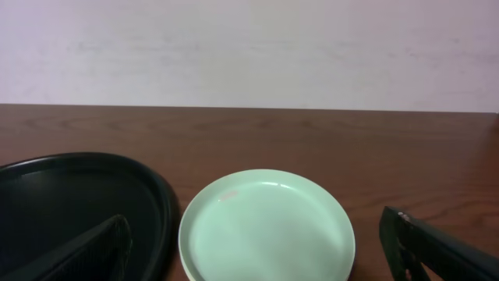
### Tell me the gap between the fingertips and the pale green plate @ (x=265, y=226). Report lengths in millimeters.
213 mm

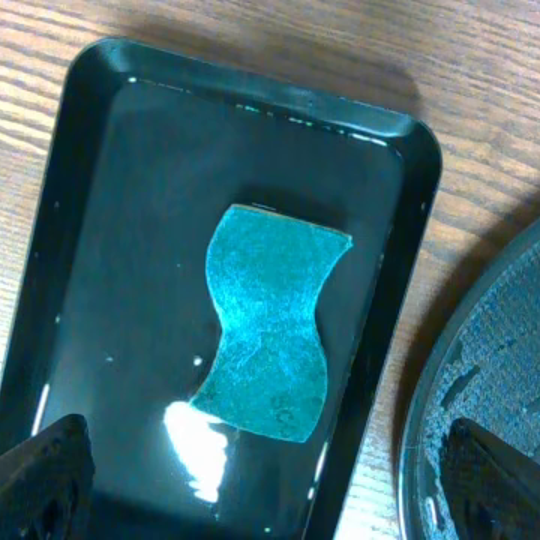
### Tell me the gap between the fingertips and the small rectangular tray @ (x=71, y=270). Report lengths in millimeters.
219 mm

